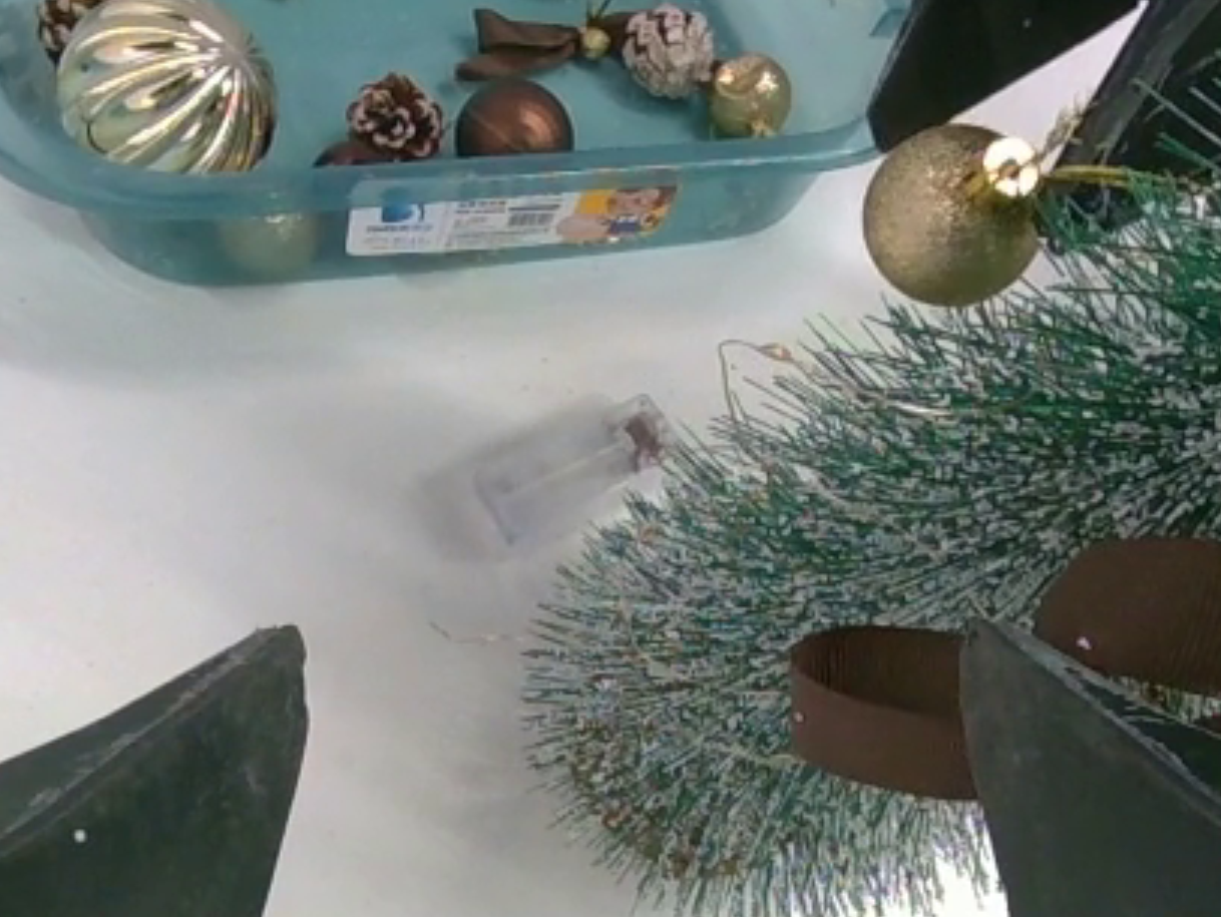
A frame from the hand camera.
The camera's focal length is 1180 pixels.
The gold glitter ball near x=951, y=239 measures 3 centimeters across.
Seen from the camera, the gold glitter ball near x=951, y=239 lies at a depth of 24 centimeters.
